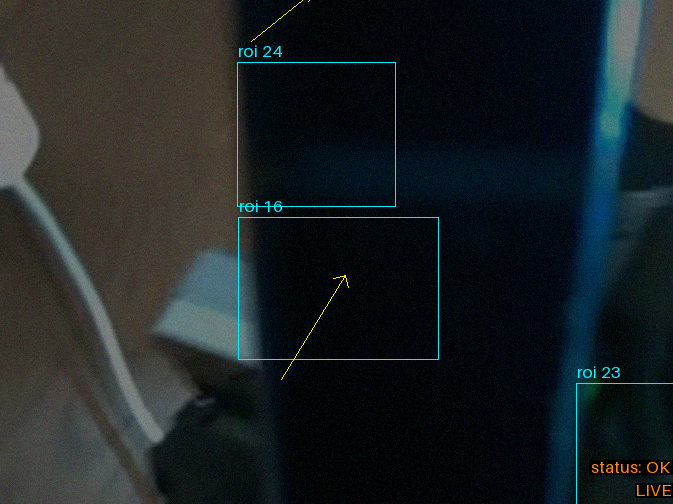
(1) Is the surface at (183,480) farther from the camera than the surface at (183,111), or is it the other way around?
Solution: surface at (183,111)
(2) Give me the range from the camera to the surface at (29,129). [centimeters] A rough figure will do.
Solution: 56
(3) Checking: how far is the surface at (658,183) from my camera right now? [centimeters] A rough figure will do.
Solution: 27
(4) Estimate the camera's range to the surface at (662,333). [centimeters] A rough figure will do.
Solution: 30
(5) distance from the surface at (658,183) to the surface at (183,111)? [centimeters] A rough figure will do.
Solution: 57
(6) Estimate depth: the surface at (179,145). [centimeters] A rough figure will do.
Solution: 77
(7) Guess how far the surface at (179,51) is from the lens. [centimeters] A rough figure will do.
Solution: 82
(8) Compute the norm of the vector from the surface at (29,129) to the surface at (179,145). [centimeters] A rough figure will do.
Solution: 22
